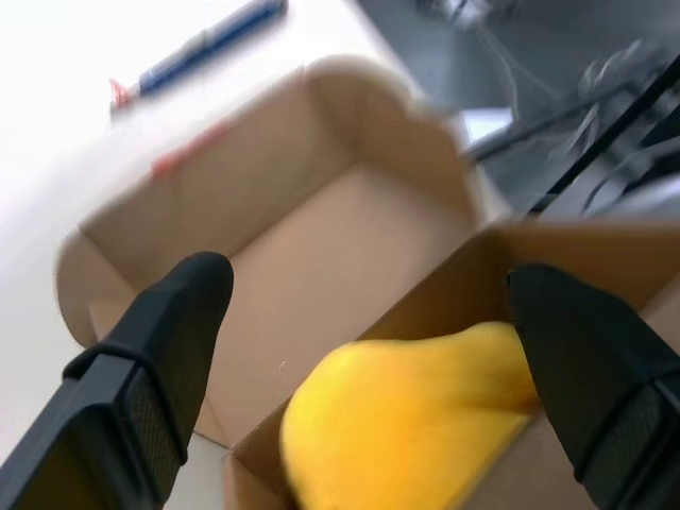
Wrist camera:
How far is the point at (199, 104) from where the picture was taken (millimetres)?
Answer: about 290 mm
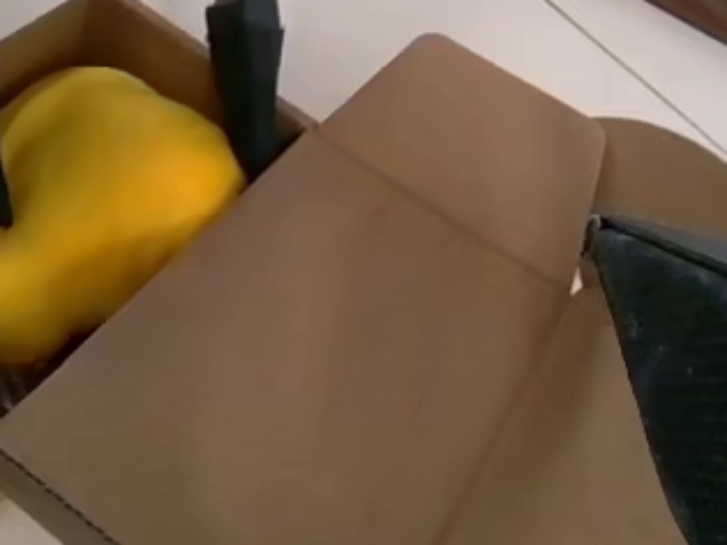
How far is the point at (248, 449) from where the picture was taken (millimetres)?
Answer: about 181 mm
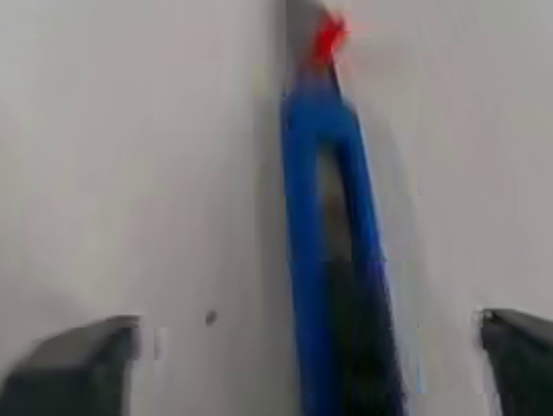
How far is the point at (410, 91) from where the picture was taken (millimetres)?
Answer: about 143 mm
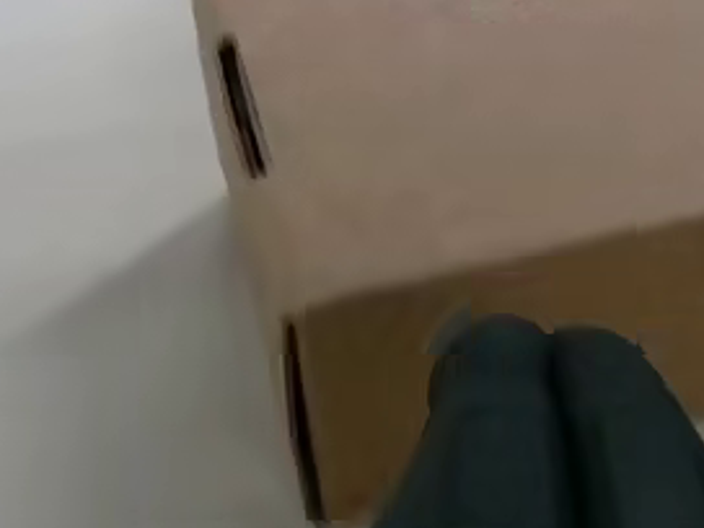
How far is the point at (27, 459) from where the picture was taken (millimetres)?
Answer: about 189 mm
